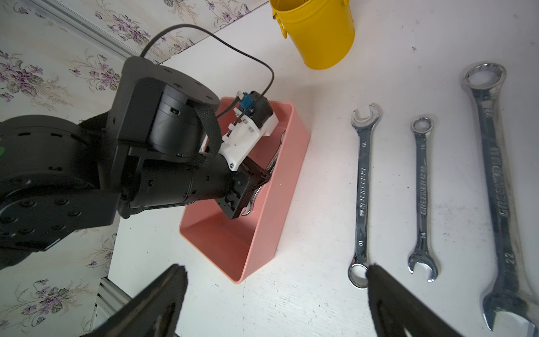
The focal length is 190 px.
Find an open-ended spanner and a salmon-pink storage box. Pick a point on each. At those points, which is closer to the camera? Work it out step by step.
Open-ended spanner: pixel (363, 124), depth ≈ 27.2 cm
Salmon-pink storage box: pixel (257, 228), depth ≈ 24.0 cm
Compare the depths: 24.0 < 27.2
Closer to the camera: salmon-pink storage box
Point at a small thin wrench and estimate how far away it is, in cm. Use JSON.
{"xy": [422, 125], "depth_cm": 24.0}
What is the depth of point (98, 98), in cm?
64.5
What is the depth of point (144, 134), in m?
0.157
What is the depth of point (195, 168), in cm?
21.3
